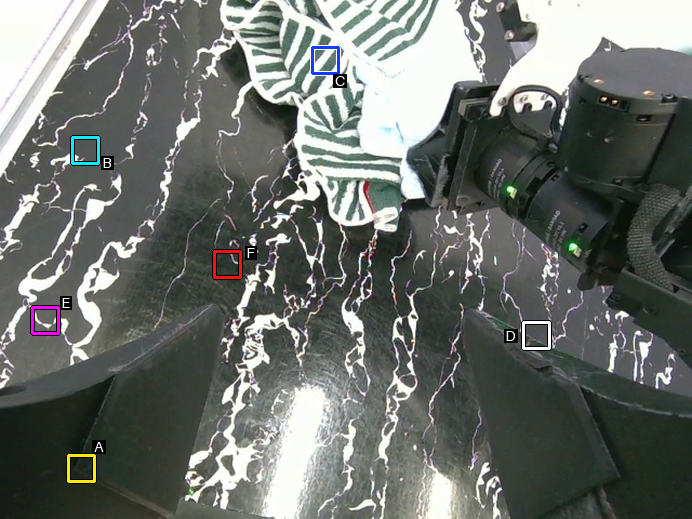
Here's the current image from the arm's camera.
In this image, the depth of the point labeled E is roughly 32 centimetres.
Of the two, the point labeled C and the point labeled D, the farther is the point labeled D.
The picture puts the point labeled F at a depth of 38 centimetres.
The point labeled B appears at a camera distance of 36 centimetres.
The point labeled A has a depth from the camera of 7 centimetres.
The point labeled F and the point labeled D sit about 33 centimetres from each other.
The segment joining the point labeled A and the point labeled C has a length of 40 centimetres.
